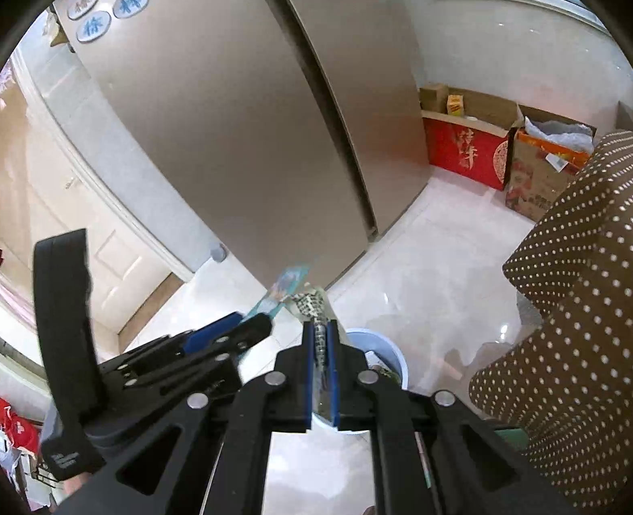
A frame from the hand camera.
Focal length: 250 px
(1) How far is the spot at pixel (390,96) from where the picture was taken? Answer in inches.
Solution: 26.9
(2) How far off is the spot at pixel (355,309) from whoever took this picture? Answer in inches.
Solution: 32.9
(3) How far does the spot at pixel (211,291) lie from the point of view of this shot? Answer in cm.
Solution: 118.1
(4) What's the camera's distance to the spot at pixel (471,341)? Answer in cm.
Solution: 60.9
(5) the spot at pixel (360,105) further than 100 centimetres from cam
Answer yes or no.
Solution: No.
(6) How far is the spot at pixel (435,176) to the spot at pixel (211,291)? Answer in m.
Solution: 1.265
